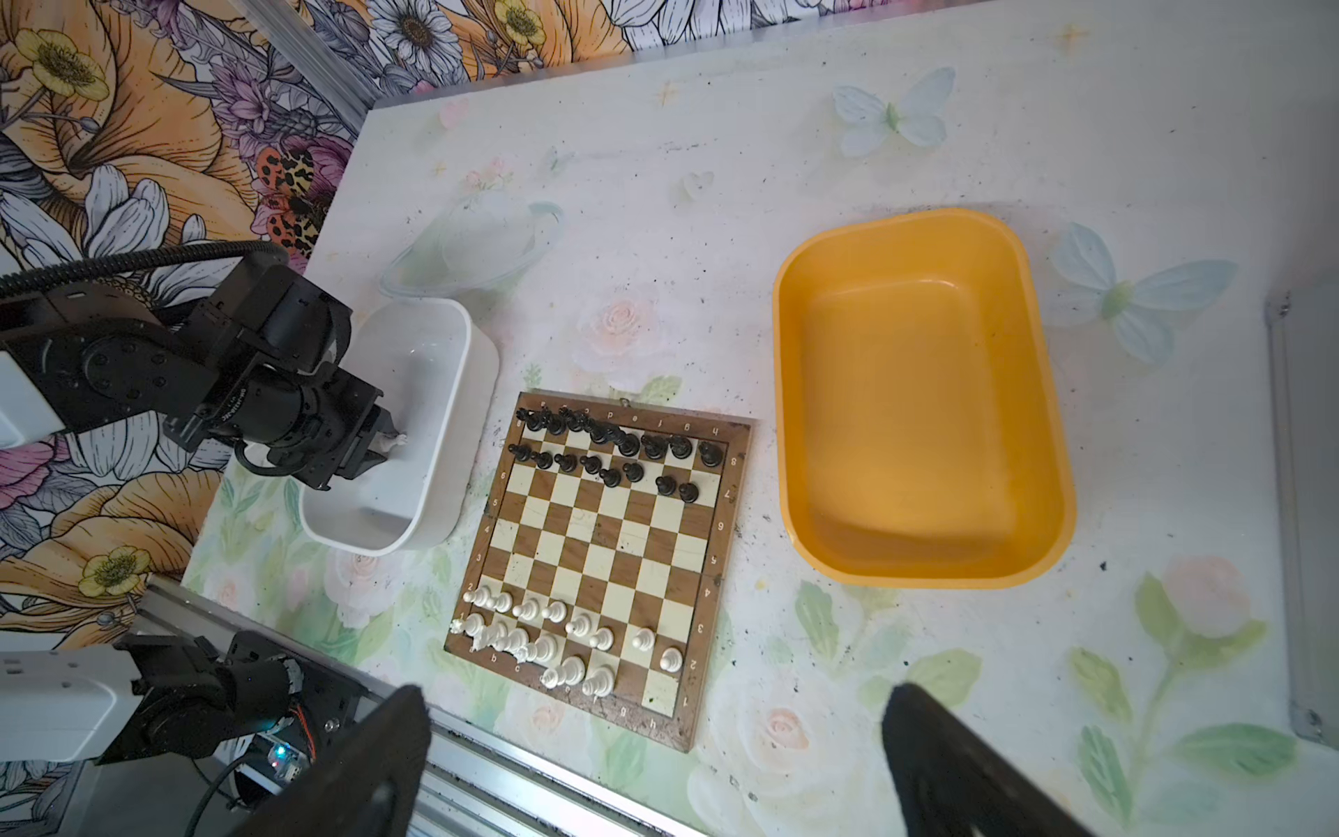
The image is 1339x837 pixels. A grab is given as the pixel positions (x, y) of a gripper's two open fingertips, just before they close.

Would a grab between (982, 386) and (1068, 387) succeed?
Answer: Yes

